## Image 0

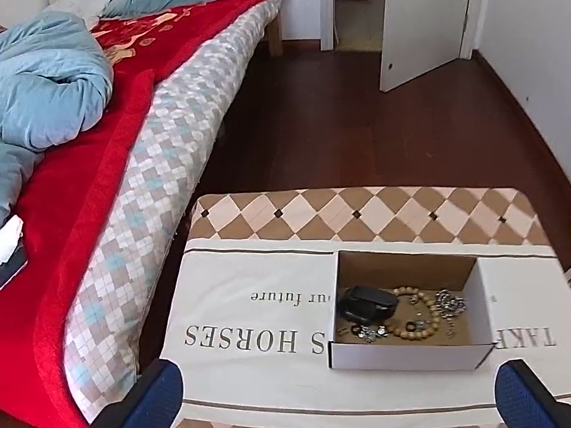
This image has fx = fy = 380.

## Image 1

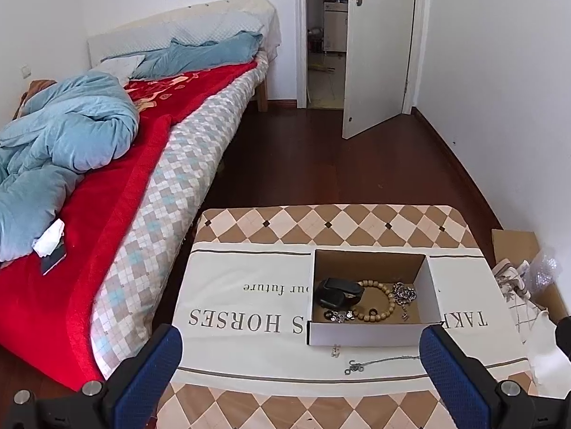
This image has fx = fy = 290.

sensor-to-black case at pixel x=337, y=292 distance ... 40.7cm.
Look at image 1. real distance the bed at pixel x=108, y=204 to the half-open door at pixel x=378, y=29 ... 173.7cm.
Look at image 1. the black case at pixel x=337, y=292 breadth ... 7.1cm.
